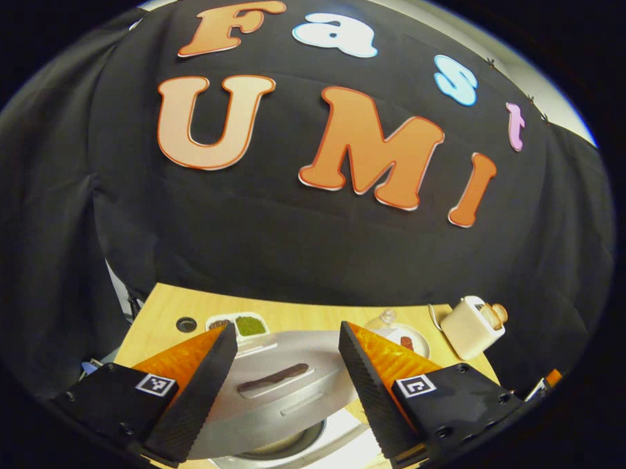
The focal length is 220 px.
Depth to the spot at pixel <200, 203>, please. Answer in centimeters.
About 53.4 cm.

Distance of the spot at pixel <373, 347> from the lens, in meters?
Approximately 0.110 m.

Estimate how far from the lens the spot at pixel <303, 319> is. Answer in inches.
Approximately 22.7 in.

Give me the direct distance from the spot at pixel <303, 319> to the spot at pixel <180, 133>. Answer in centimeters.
66.6 cm

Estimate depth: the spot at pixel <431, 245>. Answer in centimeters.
I'd estimate 67.3 cm.

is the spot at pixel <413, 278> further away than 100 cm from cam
no

